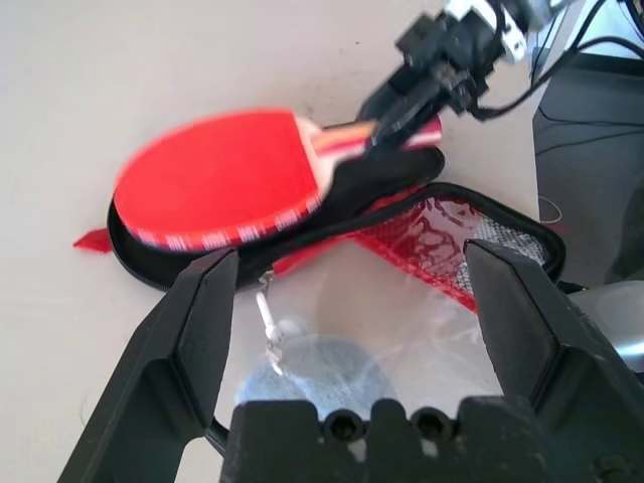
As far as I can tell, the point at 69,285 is 11.3 inches from the camera.
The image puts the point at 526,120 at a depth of 17.2 inches.
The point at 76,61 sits 19.5 inches from the camera.
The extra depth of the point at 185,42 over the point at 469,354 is 11.0 inches.
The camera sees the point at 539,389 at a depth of 3.1 inches.
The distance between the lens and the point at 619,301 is 16.1 inches.
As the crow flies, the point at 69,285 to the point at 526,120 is 18.4 inches.
